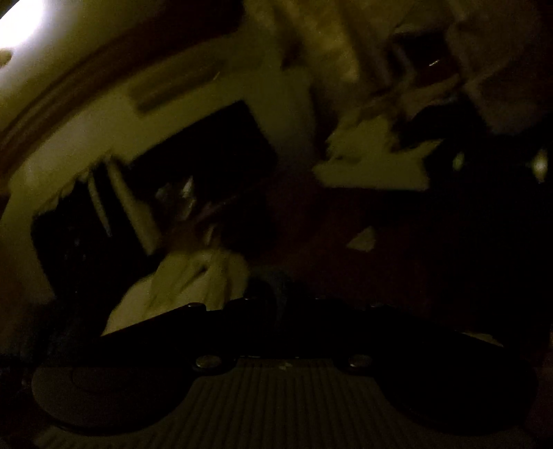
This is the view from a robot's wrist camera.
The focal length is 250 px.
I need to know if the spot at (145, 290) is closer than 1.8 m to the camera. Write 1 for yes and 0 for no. 1
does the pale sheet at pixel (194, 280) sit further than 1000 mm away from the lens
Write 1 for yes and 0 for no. 0
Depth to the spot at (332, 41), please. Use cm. About 100.7 cm.
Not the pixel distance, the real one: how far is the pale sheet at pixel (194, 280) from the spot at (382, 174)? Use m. About 0.668 m.
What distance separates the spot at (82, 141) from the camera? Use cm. About 176.9 cm.
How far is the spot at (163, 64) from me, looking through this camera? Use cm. About 188.3 cm.
